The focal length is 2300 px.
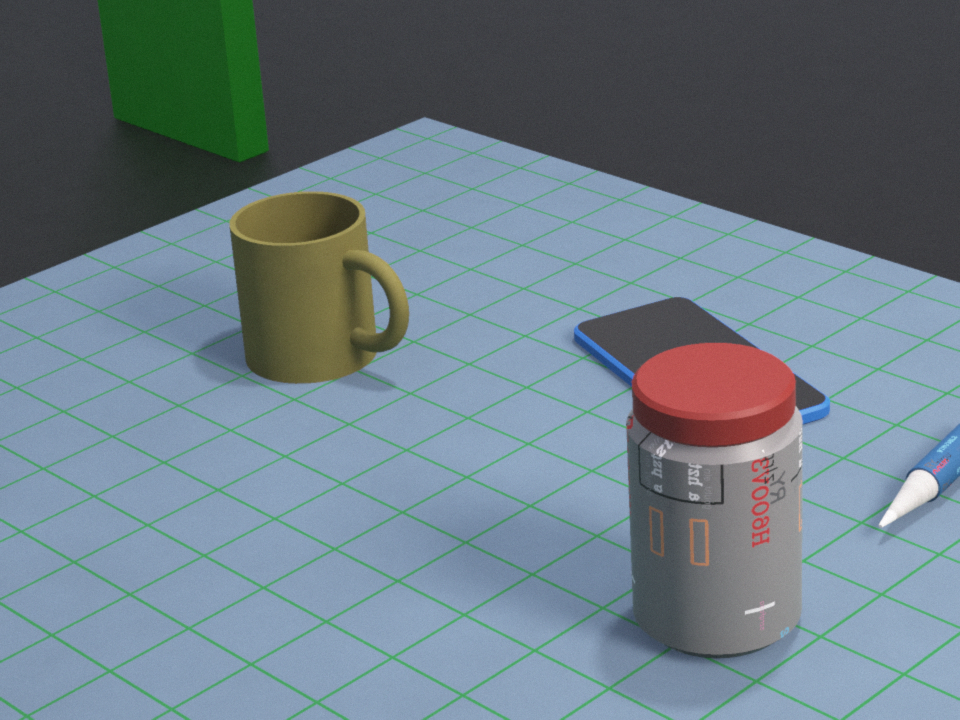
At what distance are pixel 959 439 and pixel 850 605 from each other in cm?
12.6

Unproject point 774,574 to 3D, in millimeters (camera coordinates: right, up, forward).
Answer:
(117, -86, 916)

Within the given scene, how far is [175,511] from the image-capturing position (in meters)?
1.066

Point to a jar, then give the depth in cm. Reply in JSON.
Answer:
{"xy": [715, 499], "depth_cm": 89.2}

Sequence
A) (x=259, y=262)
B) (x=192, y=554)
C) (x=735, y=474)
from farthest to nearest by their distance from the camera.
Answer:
(x=259, y=262), (x=192, y=554), (x=735, y=474)

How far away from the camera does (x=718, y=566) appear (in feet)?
2.973

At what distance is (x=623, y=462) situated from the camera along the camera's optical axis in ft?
3.548

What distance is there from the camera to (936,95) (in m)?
4.026

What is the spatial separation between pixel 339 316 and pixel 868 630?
345 mm

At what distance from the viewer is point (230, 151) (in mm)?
3941

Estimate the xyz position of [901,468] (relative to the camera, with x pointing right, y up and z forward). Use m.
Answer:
(0.195, -0.050, 1.061)

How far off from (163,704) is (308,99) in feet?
10.948

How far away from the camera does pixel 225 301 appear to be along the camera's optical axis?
1.269 metres

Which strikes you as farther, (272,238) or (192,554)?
(272,238)

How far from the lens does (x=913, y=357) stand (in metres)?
1.159

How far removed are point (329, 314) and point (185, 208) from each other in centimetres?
265.4

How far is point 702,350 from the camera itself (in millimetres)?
929

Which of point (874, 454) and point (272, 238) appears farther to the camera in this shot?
point (272, 238)
